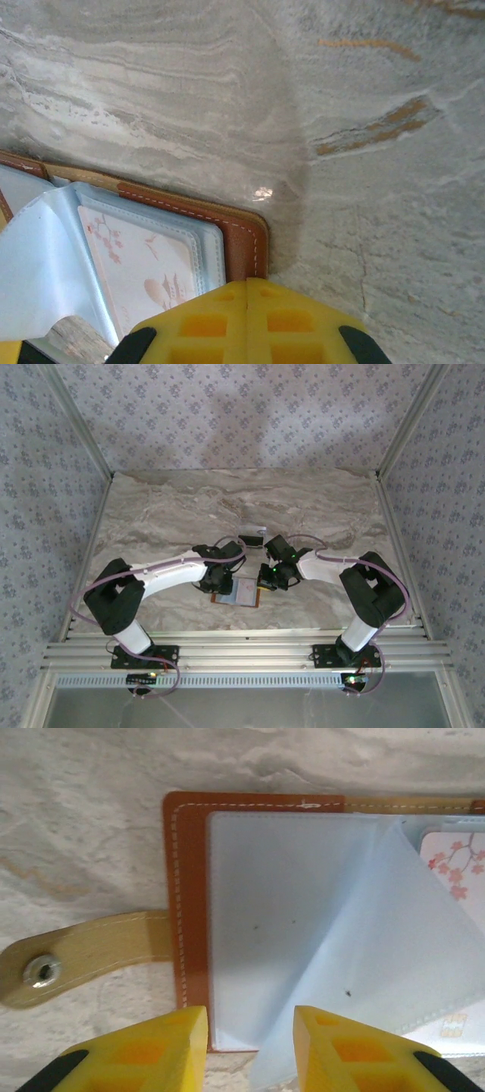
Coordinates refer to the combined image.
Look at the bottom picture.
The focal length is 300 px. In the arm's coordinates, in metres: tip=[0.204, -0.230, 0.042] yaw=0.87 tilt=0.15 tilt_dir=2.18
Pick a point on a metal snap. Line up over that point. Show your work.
Metal snap: at (42, 971)
Where the gripper would land: (247, 975)
Gap right in the image ~ -0.083 m
Gap up in the image ~ 0.003 m
Image right, in the arm's axes = (cos(yaw), sin(yaw)) = (cos(0.87), sin(0.87)) = (0.645, 0.764)
Image up, in the arm's axes = (-sin(yaw), cos(yaw)) = (-0.764, 0.645)
Move = gap right * image right + gap up * image up = -0.083 * (0.645, 0.764) + 0.003 * (-0.764, 0.645) = (-0.056, -0.061) m
Goal = tip + move = (0.204, -0.230) + (-0.056, -0.061) = (0.148, -0.291) m
Length of the move = sqrt((-0.056)**2 + (-0.061)**2) = 0.083 m
Lined up before moving (within 0.02 m)? 0.083 >= 0.02, so no
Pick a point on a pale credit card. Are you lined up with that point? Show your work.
Pale credit card: at (456, 859)
Where the gripper would land: (247, 975)
Gap right in the image ~ 0.070 m
Gap up in the image ~ 0.047 m
Image right, in the arm's axes = (cos(yaw), sin(yaw)) = (cos(0.87), sin(0.87)) = (0.645, 0.764)
Image up, in the arm's axes = (-sin(yaw), cos(yaw)) = (-0.764, 0.645)
Move = gap right * image right + gap up * image up = 0.070 * (0.645, 0.764) + 0.047 * (-0.764, 0.645) = (0.009, 0.084) m
Goal = tip + move = (0.204, -0.230) + (0.009, 0.084) = (0.213, -0.146) m
Length of the move = sqrt(0.009**2 + 0.084**2) = 0.084 m
Lined up (within 0.02 m)? 0.084 >= 0.02, so no
